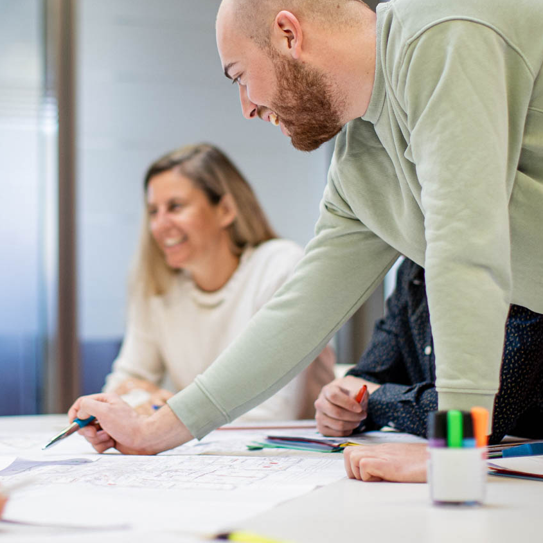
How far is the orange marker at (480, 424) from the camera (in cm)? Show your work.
Opposite edges: (478, 406), (485, 447)
Real size across the view ≈ 4.8 cm
Apparent size = √((485 − 478)² + (447 − 406)²) = 42 px
Focal length ≈ 1060 px
Depth = focal length × real size / apparent size = 1060 × 4.8 / 42 = 121.1 cm
